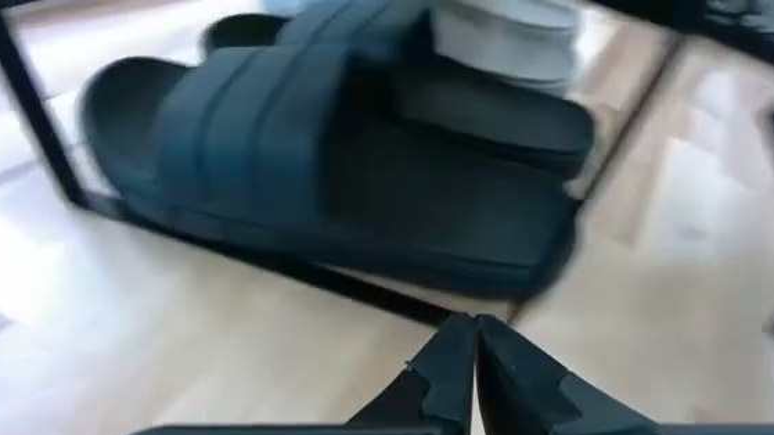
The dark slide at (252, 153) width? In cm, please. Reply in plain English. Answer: 9.5 cm, roughly.
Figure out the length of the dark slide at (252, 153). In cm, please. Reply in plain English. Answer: Maybe 25.9 cm.
